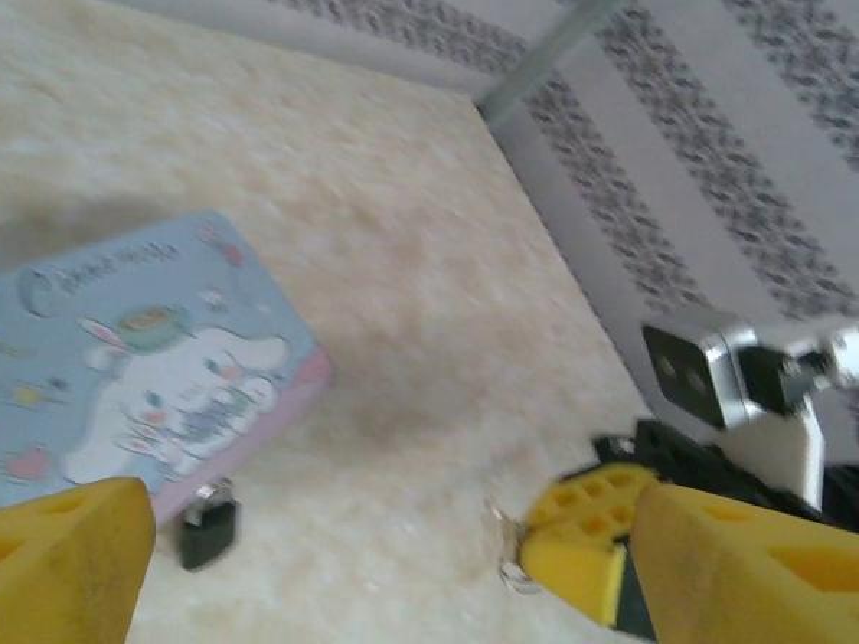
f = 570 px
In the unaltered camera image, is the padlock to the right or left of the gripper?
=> Left.
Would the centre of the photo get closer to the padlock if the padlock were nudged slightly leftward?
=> No.
